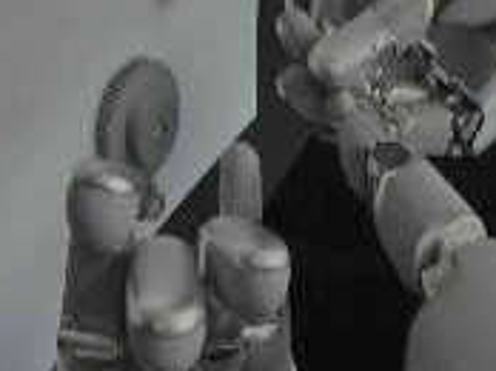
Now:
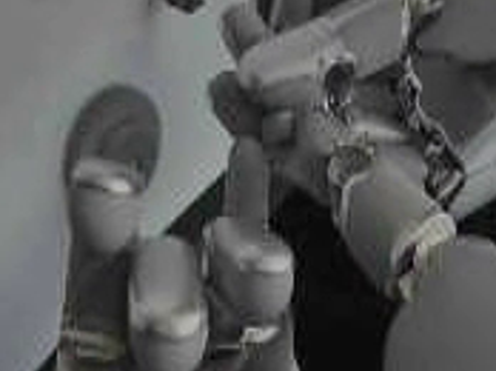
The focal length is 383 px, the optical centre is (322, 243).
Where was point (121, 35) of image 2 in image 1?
[141, 11]
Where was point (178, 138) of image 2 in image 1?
[196, 108]
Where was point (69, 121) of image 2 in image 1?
[99, 92]
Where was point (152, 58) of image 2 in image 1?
[170, 30]
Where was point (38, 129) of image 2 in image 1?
[72, 101]
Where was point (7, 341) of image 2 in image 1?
[47, 308]
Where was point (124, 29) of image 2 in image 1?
[143, 5]
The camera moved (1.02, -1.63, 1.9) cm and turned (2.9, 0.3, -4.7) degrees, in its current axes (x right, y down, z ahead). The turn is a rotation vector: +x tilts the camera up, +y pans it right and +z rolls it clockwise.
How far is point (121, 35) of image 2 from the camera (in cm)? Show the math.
Match in image 1: (141, 11)
Lens distortion: too large to triangulate
Depth ≈ 16.8 cm
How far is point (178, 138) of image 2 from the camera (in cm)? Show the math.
Match in image 1: (196, 108)
Lens distortion: too large to triangulate
Depth ≈ 24.7 cm
